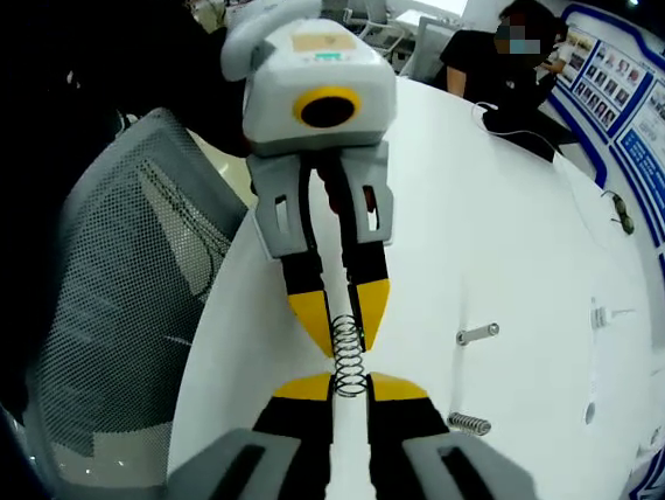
Input: Tell me the distance from the viewpoint to point 180,415. Use mm. Roughly is fine. Return JSON.
Output: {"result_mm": 170}
Input: How far is point 341,275 away from point 412,245? Use mm. Roughly is fine. Return JSON.
Output: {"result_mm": 90}
Input: How far away does point 412,245 sit from the point where this was shot? Use mm. Roughly is fine. Return JSON.
Output: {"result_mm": 271}
Input: Identify whichever of point 404,303 and point 215,347 lies farther from the camera. Return JSON.
Output: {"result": "point 404,303"}
Input: Can you tell how far point 246,241 is from the camera? Use mm. Roughly is fine. Return JSON.
Output: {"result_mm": 262}
